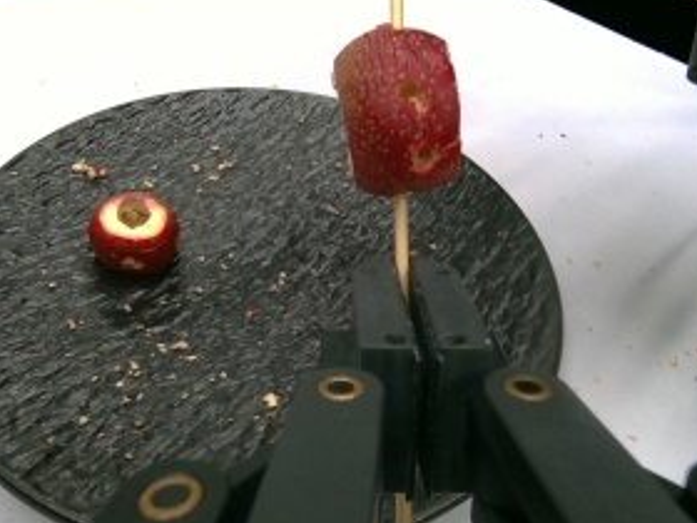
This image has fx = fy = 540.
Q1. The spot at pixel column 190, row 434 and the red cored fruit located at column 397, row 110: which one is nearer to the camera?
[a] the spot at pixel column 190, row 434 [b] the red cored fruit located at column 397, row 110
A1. [b]

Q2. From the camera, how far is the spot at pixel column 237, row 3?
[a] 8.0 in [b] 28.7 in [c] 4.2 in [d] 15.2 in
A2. [d]

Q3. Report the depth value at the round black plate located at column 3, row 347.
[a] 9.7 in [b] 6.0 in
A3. [b]

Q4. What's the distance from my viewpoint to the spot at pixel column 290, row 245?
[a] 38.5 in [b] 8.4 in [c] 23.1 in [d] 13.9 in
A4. [b]

